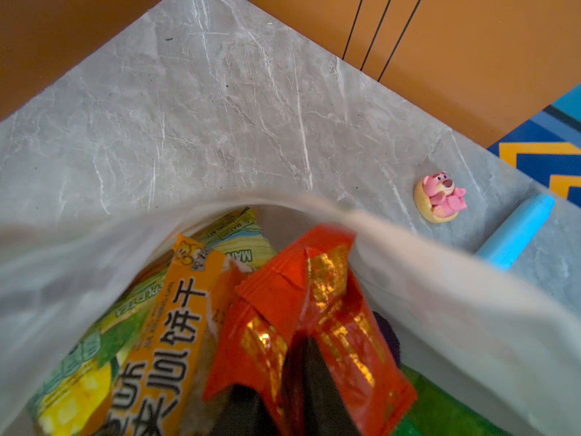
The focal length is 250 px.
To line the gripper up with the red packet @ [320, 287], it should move 16 millimetres right and 20 millimetres up.
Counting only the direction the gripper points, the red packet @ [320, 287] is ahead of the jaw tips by 11 millimetres.
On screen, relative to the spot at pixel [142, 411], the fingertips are higher.
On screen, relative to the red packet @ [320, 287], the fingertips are lower.
